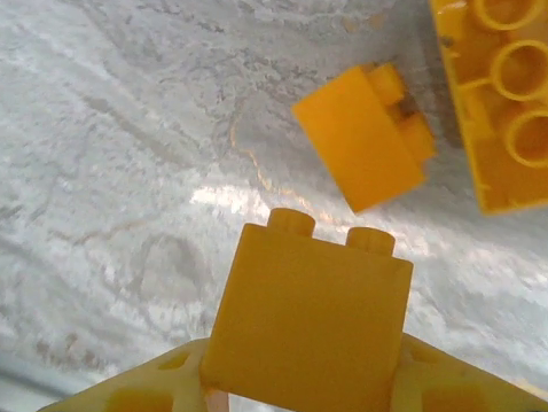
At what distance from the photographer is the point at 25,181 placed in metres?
0.18

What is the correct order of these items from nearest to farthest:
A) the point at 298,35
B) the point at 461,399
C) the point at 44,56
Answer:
the point at 461,399 < the point at 298,35 < the point at 44,56

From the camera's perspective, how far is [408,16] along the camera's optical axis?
12.0 cm

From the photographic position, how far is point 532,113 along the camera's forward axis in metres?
0.10

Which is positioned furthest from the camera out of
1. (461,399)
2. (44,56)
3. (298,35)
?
(44,56)

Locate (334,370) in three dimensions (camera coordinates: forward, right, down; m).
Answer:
(0.076, 0.010, 0.028)

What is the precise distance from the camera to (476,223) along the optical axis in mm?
132

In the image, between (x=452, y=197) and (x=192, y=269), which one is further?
(x=192, y=269)

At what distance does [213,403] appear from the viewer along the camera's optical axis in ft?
0.22

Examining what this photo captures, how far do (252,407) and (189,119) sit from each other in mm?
118

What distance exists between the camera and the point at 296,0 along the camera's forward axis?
12.8cm

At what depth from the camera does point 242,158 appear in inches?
5.89

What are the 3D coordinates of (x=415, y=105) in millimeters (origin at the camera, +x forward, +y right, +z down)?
(127, 41, -29)

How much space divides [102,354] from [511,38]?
196mm

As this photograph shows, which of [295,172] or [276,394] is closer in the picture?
[276,394]

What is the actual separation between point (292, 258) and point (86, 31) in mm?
119

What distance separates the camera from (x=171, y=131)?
155 millimetres

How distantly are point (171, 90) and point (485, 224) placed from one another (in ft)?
0.36

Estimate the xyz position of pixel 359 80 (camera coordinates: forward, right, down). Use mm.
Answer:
(101, 19, -28)

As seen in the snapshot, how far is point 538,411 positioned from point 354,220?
0.283 ft

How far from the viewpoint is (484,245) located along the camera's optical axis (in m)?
0.13

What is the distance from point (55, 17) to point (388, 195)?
12.9 cm

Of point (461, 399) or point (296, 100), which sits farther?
point (296, 100)
